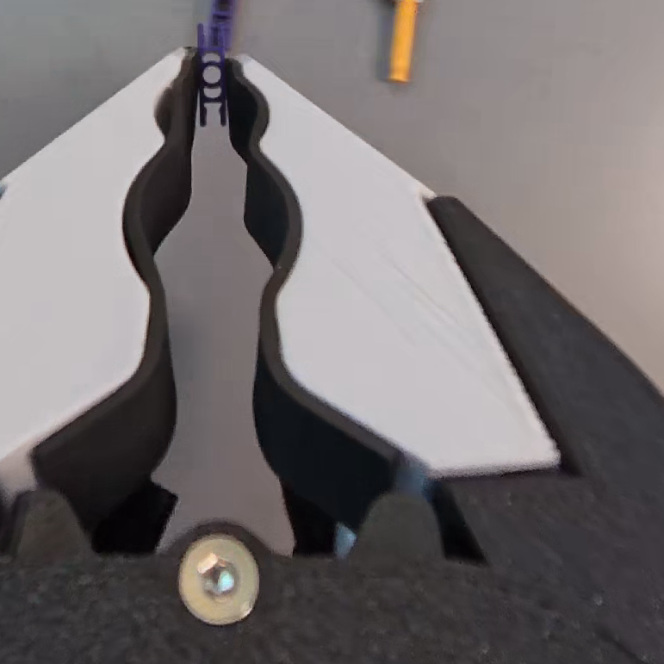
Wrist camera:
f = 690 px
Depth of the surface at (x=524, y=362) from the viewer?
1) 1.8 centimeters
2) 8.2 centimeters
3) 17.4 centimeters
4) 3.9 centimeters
2) 8.2 centimeters
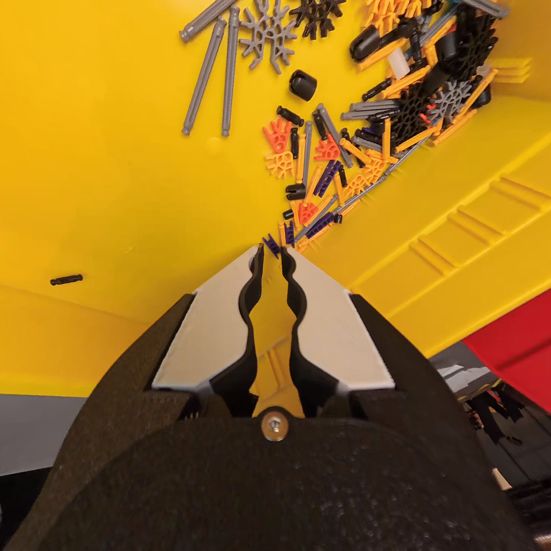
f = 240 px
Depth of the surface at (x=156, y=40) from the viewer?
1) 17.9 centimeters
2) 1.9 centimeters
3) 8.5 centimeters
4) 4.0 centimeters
3) 8.5 centimeters
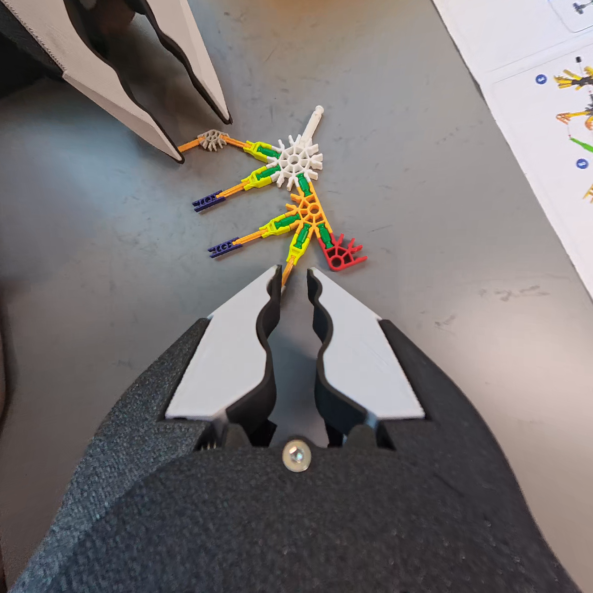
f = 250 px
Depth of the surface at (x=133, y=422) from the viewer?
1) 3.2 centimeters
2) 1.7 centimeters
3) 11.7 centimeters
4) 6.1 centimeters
4) 6.1 centimeters
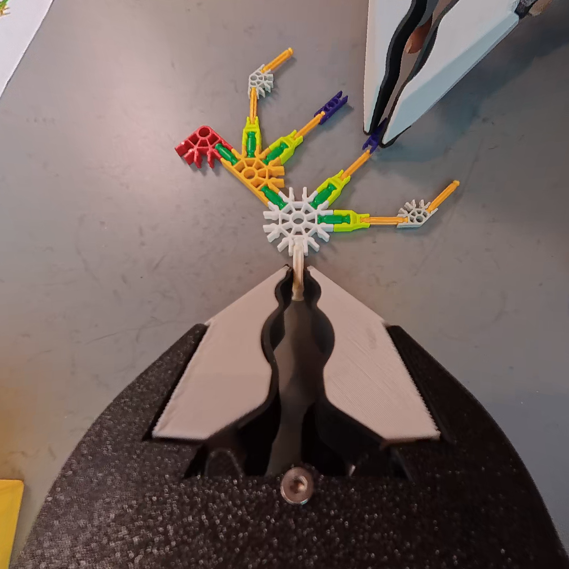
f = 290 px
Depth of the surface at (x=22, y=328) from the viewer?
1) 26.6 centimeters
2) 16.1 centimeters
2) 16.1 centimeters
